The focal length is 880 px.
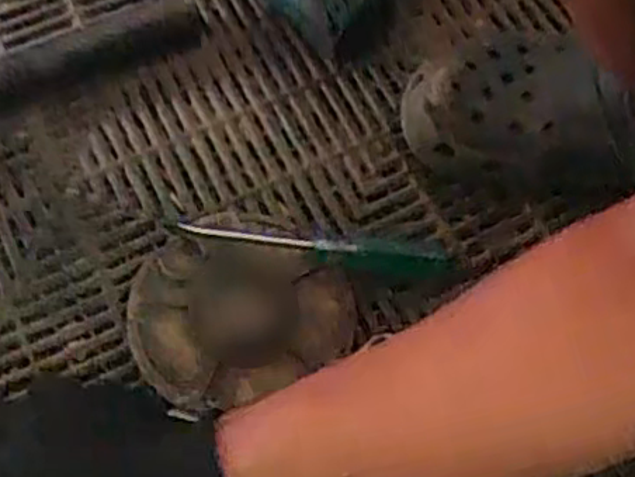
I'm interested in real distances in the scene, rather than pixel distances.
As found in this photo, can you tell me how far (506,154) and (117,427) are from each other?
30.5cm

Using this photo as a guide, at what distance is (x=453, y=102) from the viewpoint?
1.920 ft

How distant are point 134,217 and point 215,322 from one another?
10.0cm

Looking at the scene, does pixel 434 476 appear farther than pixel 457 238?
No

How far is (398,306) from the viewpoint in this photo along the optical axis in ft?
1.929

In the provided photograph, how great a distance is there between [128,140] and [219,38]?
4.19 inches

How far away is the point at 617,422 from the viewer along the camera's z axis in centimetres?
34.5

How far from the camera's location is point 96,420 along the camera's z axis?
16.87 inches

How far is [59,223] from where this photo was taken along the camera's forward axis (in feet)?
1.930

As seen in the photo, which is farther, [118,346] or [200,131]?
[200,131]

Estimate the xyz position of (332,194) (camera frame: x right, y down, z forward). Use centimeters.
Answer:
(1.0, -3.0, 61.2)

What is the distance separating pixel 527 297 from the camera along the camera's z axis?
35.1 cm

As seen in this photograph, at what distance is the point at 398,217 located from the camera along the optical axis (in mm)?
608

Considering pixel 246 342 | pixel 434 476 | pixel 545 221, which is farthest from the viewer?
pixel 545 221

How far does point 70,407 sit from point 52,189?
0.217 meters

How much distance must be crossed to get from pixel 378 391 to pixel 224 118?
31.8 centimetres

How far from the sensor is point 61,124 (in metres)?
0.612

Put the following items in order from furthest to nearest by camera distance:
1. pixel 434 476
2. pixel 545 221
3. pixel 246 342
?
pixel 545 221, pixel 246 342, pixel 434 476

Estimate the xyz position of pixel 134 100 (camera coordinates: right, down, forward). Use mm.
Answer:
(-132, -99, 628)

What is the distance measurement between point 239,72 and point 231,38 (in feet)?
0.091

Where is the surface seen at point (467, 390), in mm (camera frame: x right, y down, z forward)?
(59, 60, 354)

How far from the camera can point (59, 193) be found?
601mm
